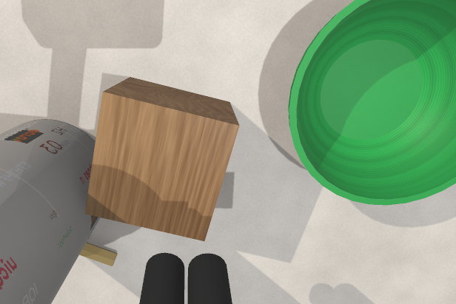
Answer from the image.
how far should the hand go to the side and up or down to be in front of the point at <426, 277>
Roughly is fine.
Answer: Aligning the claw with the point at <426, 277> in the gripper's frame takes 15 cm right and 7 cm down.
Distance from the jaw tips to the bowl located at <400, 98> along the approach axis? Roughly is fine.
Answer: The forward offset of the bowl located at <400, 98> from the gripper's fingertips along the approach axis is 8 cm.
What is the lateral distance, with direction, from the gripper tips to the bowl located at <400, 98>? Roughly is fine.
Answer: The left/right displacement of the bowl located at <400, 98> relative to the tool tip is 10 cm right.
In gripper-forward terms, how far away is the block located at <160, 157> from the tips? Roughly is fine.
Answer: Projected onto the approach axis, the distance from the fingertips to the block located at <160, 157> comes to 3 cm.
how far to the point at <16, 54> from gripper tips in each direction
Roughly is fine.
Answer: In the tool frame, the point at <16, 54> is offset from the fingertips by 9 cm left, 6 cm up and 9 cm forward.
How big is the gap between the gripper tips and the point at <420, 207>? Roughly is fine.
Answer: Right now, the point at <420, 207> is 15 cm from the gripper tips.
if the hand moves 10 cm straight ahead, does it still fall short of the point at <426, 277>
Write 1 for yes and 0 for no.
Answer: 0
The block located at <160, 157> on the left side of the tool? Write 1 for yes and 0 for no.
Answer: 1
